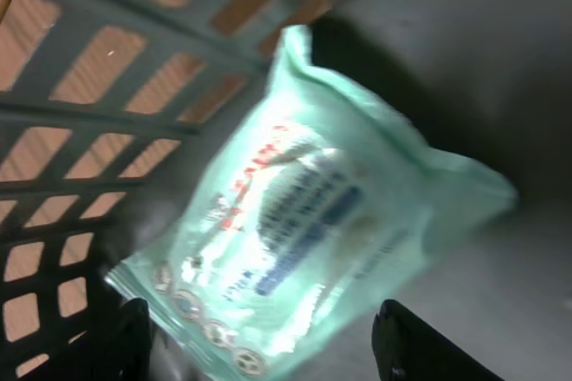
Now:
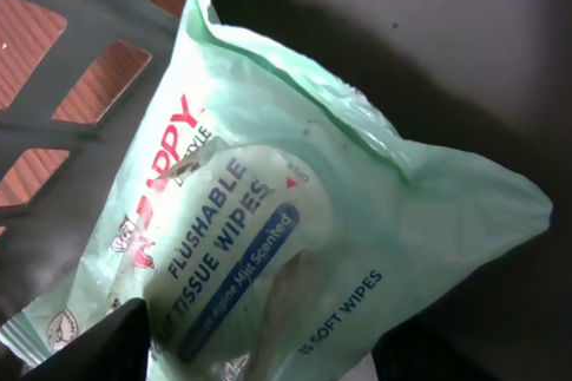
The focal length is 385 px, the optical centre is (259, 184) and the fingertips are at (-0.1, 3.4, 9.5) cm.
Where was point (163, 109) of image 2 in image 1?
[266, 121]
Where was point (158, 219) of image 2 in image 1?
[252, 195]
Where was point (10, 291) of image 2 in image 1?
[117, 242]
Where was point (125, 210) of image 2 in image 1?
[219, 189]
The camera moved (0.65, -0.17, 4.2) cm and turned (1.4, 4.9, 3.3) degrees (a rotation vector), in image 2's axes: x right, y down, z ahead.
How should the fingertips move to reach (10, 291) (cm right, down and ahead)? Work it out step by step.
Same point in image 1: (117, 242)
Lens distortion: small
Without the rotation = (117, 242) rotated by (-1.4, -4.9, -3.3) degrees = (82, 263)
Disparity in x = 82 - 10 = 72 px
Pixels from centre = 82 - 259 = -177 px
Depth = (focal length * move right - pixels from centre * move ahead) / disparity = (385 * 0.65 - (-177) * 4.2) / 72 = (250.25 - (-743.4)) / 72 = 993.65 / 72 = 13.8 cm
Right of the camera: about -9.1 cm
Down from the camera: about 3.9 cm
Offset = (right, down, depth) - fingertips = (-9.1, 3.9, 13.8) - (-0.1, 3.4, 9.5) = (-9.0, 0.5, 4.3) cm
Between the fingers? no
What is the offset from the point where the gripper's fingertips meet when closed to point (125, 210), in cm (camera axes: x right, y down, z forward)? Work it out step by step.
Same point in image 1: (219, 189)
Lens distortion: small
Without the rotation = (219, 189) rotated by (-1.4, -4.9, -3.3) degrees = (186, 202)
Disparity in x = 186 - 125 = 61 px
Pixels from centre = 186 - 259 = -73 px
Depth = (focal length * move right - pixels from centre * move ahead) / disparity = (385 * 0.65 - (-73) * 4.2) / 61 = (250.25 - (-306.6)) / 61 = 556.85 / 61 = 9.1 cm
Right of the camera = (x - centre x) * depth / focal length = (125 - 259) * 9.1 / 385 = -3.2 cm
Down from the camera = (y - centre y) * depth / focal length = (210 - 184) * 9.1 / 385 = 0.6 cm
Offset = (right, down, depth) - fingertips = (-3.2, 0.6, 9.1) - (-0.1, 3.4, 9.5) = (-3.1, -2.8, -0.4) cm
Between the fingers? no
